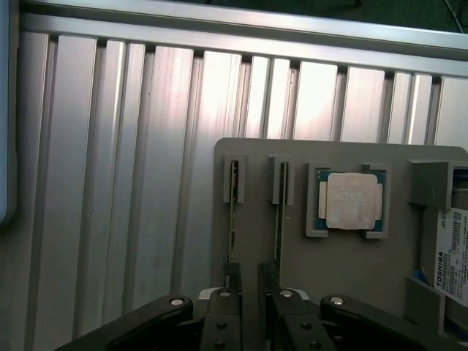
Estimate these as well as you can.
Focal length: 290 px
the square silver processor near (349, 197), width 49 millimetres
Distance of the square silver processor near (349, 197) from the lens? 218 millimetres
